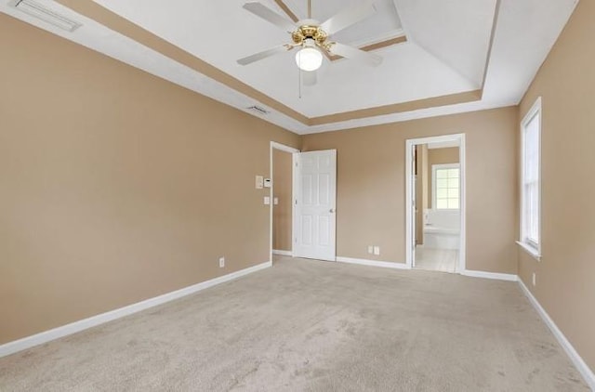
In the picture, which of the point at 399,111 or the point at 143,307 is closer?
the point at 143,307

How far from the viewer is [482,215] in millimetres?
4414

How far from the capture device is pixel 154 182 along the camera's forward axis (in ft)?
10.7

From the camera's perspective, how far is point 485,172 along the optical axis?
4395 mm

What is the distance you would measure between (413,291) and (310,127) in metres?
3.33

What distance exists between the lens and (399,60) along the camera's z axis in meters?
3.87

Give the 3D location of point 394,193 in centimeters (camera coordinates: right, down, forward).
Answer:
(168, -4, 506)

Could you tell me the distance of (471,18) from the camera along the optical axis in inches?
106

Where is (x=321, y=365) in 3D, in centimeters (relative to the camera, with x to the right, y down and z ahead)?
(17, 121, 209)

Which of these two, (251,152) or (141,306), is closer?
(141,306)

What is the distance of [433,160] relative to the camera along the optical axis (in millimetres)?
8984

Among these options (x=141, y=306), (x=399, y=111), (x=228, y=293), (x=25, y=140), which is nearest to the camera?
(x=25, y=140)

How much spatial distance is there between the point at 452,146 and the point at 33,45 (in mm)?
9106

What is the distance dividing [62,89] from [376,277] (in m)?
4.31

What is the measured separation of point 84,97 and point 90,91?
0.08m

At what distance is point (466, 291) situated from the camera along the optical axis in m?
3.77

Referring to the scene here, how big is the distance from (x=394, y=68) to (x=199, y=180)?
303 centimetres

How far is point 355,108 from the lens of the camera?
194 inches

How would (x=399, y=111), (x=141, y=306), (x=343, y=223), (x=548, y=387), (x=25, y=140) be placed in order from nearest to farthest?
(x=548, y=387), (x=25, y=140), (x=141, y=306), (x=399, y=111), (x=343, y=223)

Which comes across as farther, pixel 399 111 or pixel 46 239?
pixel 399 111

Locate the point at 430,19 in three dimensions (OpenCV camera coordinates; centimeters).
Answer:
(134, -177, 295)

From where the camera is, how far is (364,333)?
101 inches

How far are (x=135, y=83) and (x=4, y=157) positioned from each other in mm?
1345
